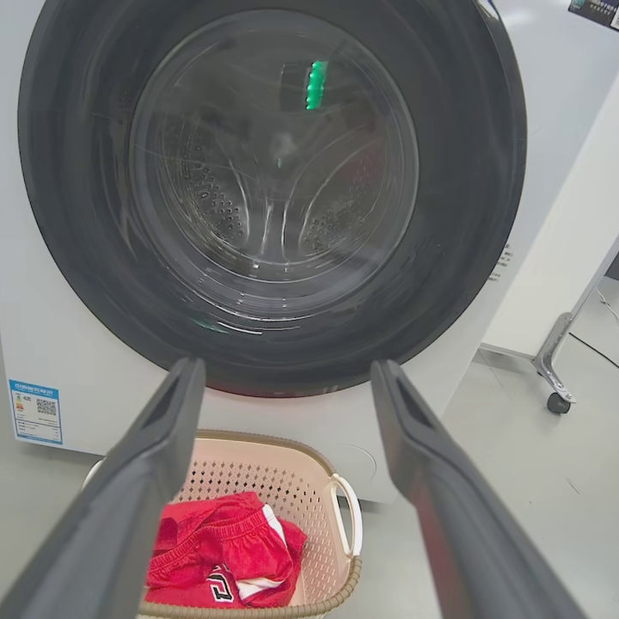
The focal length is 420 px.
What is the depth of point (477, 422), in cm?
102.1
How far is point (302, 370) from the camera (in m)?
0.488
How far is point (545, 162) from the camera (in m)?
0.407
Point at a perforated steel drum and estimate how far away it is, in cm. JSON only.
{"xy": [269, 198], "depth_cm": 46.5}
